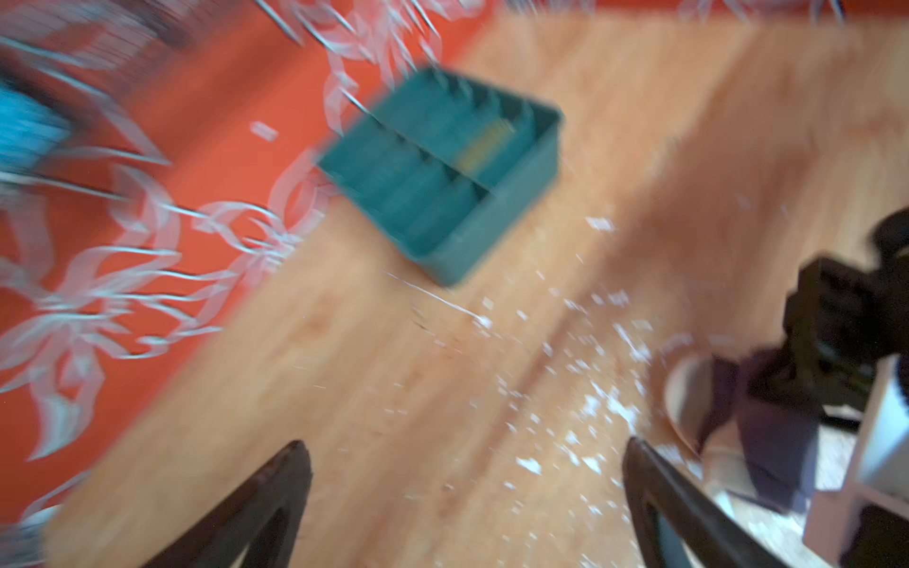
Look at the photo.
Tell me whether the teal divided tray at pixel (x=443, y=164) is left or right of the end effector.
Looks like left.
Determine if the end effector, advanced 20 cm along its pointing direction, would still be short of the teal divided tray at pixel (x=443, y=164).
yes
